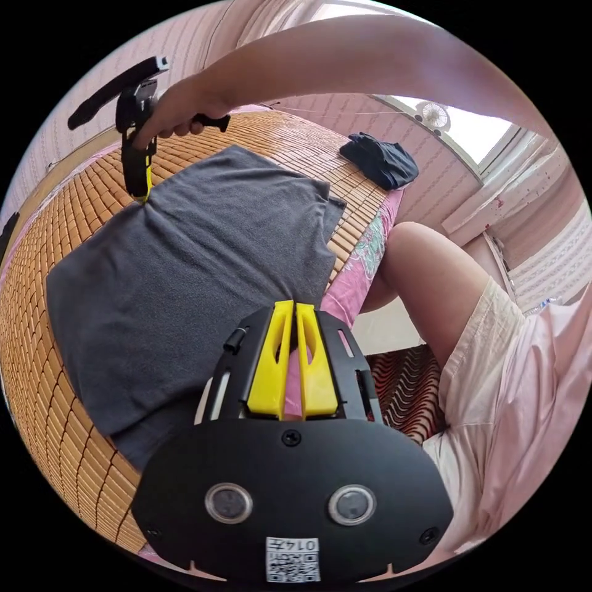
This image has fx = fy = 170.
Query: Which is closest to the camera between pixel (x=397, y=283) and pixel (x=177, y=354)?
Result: pixel (x=177, y=354)
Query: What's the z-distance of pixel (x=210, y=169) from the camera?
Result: around 303mm
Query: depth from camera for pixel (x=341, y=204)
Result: around 375mm
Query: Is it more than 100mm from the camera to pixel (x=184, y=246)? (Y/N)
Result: Y
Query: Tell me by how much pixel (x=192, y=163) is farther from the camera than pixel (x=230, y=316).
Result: around 116mm
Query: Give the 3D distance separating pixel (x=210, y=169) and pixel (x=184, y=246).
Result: around 240mm
